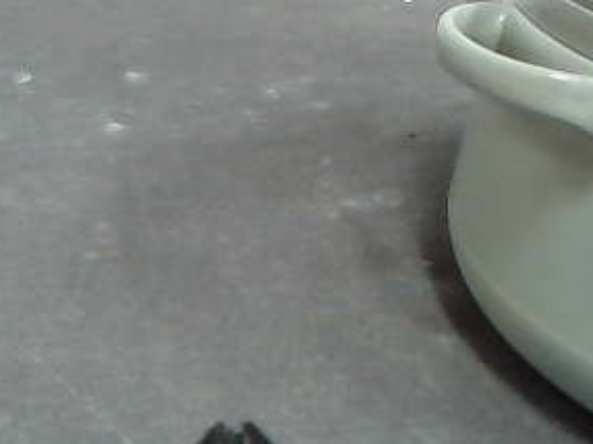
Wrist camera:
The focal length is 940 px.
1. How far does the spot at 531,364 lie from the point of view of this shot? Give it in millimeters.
321mm
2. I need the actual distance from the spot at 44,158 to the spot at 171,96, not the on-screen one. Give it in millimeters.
104mm
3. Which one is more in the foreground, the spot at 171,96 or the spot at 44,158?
the spot at 44,158
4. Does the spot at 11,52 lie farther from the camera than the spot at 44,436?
yes
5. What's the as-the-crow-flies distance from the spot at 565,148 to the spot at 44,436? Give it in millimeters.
181mm
